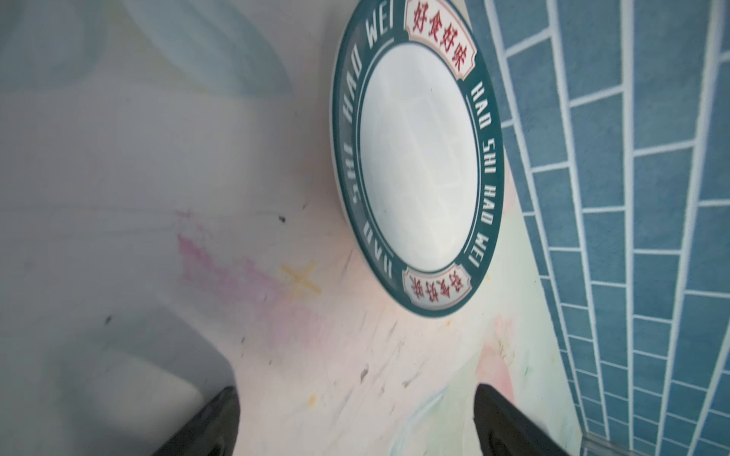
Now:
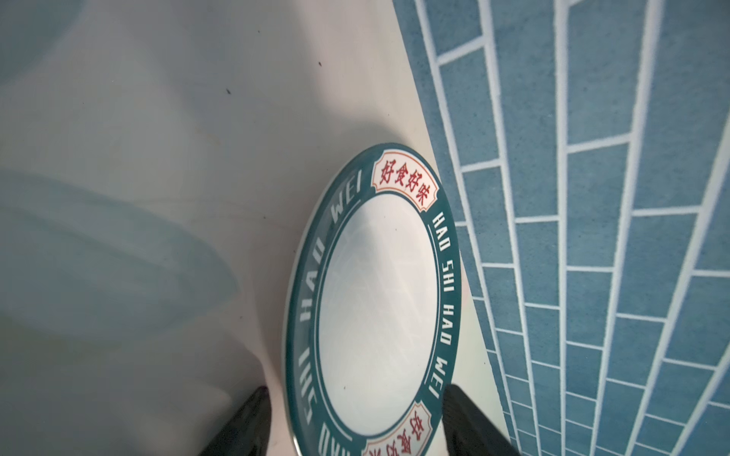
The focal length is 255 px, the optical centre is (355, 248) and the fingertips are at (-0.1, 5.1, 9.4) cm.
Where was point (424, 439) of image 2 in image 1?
[463, 293]
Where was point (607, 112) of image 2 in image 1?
out of view
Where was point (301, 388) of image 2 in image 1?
[347, 171]
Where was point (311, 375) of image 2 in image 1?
[354, 172]
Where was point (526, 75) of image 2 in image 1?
out of view
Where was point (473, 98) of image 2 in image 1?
out of view
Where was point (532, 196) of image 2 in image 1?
[590, 66]
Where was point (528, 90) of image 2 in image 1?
out of view
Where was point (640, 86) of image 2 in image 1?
out of view
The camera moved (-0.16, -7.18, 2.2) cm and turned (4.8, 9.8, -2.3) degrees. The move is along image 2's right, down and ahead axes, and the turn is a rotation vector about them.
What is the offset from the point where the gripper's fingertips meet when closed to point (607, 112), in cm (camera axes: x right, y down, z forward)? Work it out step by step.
In image 1: out of view, so can't triangulate
Depth by eye: about 18.0 cm
Right of the camera: about 17.7 cm
Down from the camera: about -9.0 cm
Offset = (right, down, depth) - fingertips = (17.7, -9.0, 18.0) - (-0.1, 5.1, 9.4) = (17.8, -14.1, 8.6) cm
Between the fingers? no
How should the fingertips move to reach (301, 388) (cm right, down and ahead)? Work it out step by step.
In image 1: (347, 171)
Lens distortion: small
Corrected for the turn = (347, 171) rotated by (-4.8, -9.8, 2.3) degrees = (306, 191)
Parallax in y = 191 - 388 = -197 px
Pixels from centre = 191 - 248 = -57 px
Depth = (focal length * move down - pixels from centre * move ahead) / parallax = (255 * (-7.18) - (-57) * 2.2) / (-197) = (-1830.9 - (-125.4)) / (-197) = -1705.5 / (-197) = 8.7 cm
Right of the camera: about -1.8 cm
Down from the camera: about 4.4 cm
Offset = (right, down, depth) - fingertips = (-1.8, 4.4, 8.7) - (-0.1, 5.1, 9.4) = (-1.7, -0.7, -0.7) cm
Between the fingers? yes
